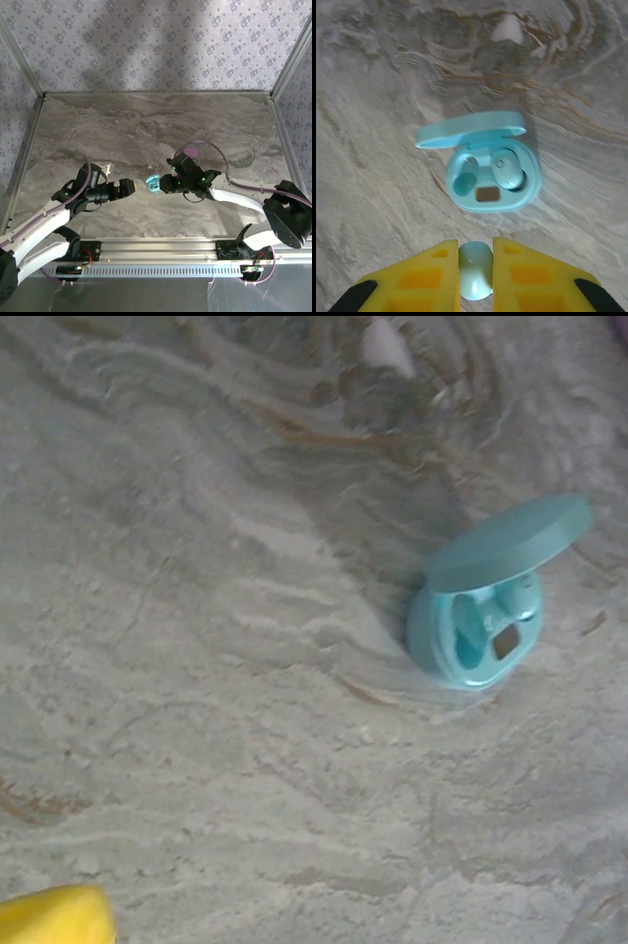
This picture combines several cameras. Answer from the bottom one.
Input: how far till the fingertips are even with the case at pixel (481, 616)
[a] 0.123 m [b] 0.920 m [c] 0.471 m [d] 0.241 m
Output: [a] 0.123 m
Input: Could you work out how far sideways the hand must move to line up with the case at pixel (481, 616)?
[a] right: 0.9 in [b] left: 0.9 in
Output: [a] right: 0.9 in
